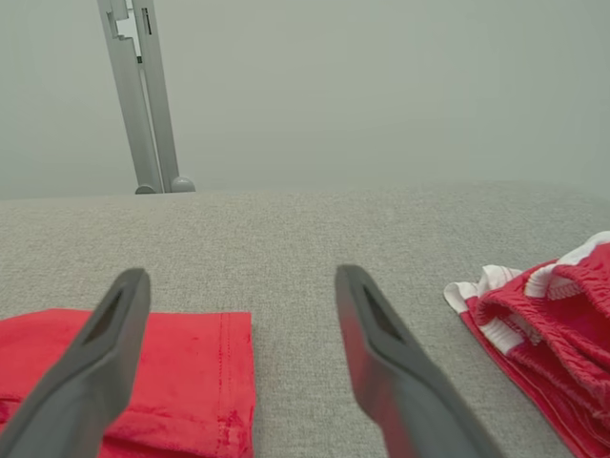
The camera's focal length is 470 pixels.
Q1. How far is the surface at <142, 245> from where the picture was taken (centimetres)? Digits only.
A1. 35.7

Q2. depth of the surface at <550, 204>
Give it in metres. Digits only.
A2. 0.446

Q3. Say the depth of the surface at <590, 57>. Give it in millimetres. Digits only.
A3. 723

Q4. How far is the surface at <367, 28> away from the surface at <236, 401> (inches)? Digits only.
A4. 23.6

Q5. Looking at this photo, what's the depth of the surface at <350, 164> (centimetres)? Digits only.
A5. 78.1

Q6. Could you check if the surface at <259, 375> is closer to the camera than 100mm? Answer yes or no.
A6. No

